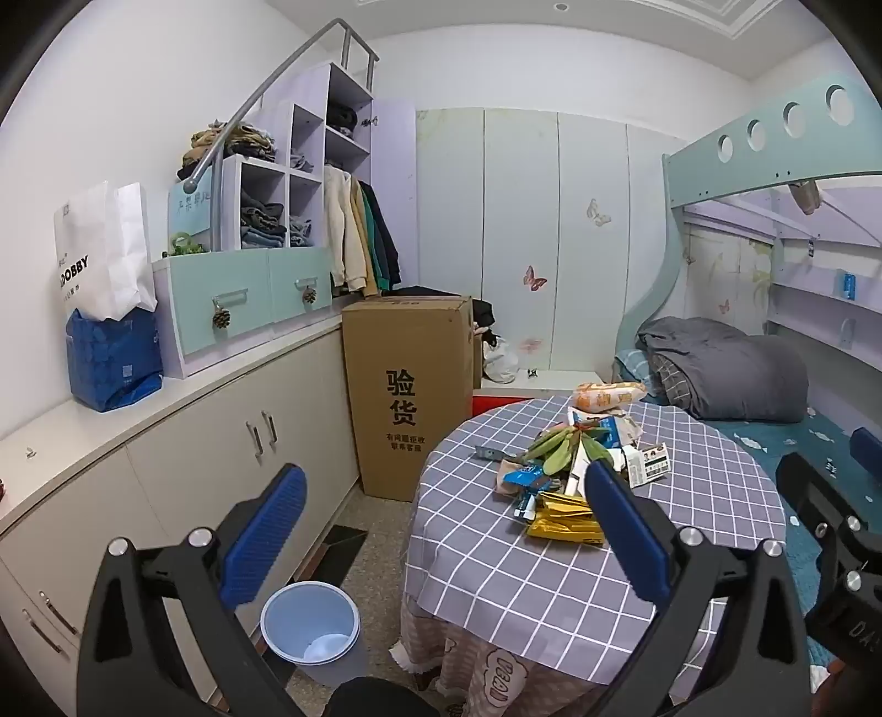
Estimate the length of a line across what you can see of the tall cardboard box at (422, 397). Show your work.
Real size: about 47.1 cm
Edge pixels: (349, 397), (471, 397)
Size in the image = 471 - 349 = 122 px
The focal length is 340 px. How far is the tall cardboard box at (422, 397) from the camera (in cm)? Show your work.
Depth = focal length * real size / size in the image = 340 * 47.1 / 122 = 131.3 cm
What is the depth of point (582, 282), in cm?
166.9
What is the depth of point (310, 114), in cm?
99.6
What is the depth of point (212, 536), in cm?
6.2
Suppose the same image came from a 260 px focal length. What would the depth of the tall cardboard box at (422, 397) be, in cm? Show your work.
Depth = focal length * real size / size in the image = 260 * 47.1 / 122 = 100.4 cm
